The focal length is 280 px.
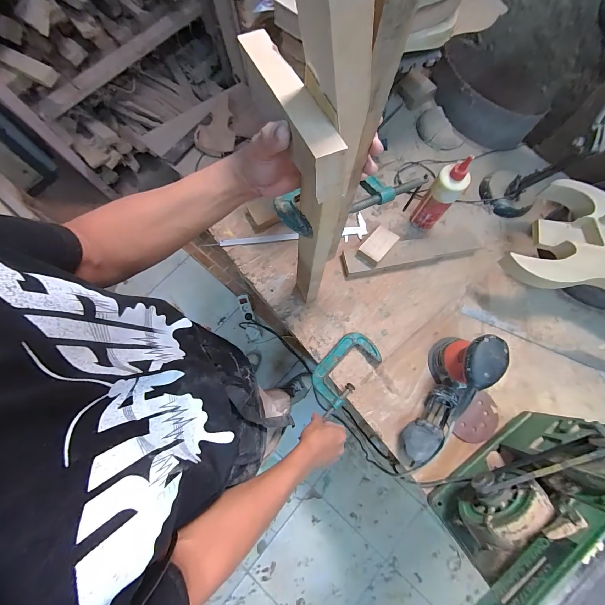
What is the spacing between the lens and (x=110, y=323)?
26.7 cm

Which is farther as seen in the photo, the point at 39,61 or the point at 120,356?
the point at 39,61

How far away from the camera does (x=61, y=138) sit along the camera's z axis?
115.2 cm

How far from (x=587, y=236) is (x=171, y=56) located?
1.917 meters

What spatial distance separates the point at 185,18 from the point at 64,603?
5.902ft

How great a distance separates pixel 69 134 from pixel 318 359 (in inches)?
53.85

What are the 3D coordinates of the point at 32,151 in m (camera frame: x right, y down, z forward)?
(-1.372, -0.766, 1.443)

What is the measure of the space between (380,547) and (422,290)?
3.591 feet

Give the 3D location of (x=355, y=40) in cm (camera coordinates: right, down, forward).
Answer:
(3.2, -15.6, 16.9)

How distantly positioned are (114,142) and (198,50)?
0.675 m

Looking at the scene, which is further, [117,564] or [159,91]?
[159,91]

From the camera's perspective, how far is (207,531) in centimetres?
35.3

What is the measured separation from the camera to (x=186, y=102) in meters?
1.384

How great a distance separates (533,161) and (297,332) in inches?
34.49

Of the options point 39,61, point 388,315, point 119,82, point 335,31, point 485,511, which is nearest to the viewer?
point 335,31

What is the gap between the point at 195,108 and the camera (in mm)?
1343

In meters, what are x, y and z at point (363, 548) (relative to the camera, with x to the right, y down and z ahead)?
(0.246, 0.994, 1.147)

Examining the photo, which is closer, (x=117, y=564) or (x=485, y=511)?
(x=117, y=564)

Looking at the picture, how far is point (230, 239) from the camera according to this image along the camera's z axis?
2.479 feet

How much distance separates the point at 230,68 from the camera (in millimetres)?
1508

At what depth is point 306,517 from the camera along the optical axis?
3.869 feet

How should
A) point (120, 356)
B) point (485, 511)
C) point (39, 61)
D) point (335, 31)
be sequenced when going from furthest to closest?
point (39, 61) > point (485, 511) > point (120, 356) > point (335, 31)

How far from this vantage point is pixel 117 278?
36.5 centimetres
